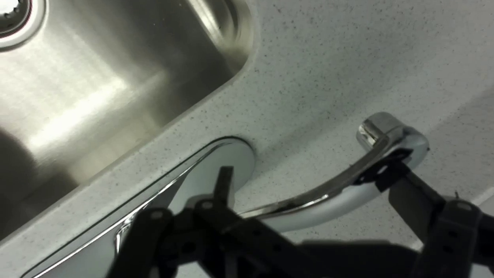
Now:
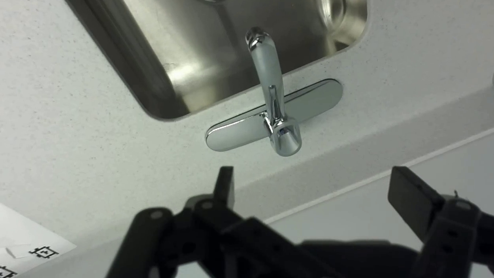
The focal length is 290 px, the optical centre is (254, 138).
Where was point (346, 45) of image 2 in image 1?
[240, 73]
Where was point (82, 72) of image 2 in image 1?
out of view
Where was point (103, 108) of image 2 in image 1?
out of view
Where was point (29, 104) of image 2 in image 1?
out of view
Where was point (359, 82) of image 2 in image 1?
[284, 131]
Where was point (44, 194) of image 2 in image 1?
out of view
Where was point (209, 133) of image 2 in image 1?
out of view
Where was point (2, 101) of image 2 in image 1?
out of view
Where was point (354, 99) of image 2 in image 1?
[285, 158]
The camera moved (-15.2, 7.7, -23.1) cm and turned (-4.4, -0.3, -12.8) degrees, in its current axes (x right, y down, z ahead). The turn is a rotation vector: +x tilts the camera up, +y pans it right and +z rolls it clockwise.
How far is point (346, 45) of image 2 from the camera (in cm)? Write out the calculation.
Match in image 1: (240, 73)
Lens distortion: small
Corrected for the turn = (240, 73) rotated by (4.4, 0.3, 12.8) degrees = (259, 48)
Parallax in x = 259 − 346 = -87 px
Pixels from centre = 259 − 254 = 5 px
Depth = (focal length × move right − pixels from centre × move ahead) ÷ parallax = (290 × (-15.2) − 5 × (-23.1)) ÷ (-87) = (-4408 − (-115.5)) ÷ (-87) = -4292.5 ÷ (-87) = 49.3 cm
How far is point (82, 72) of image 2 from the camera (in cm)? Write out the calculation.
Match in image 1: out of view, so can't triangulate
Depth ≈ 39.8 cm
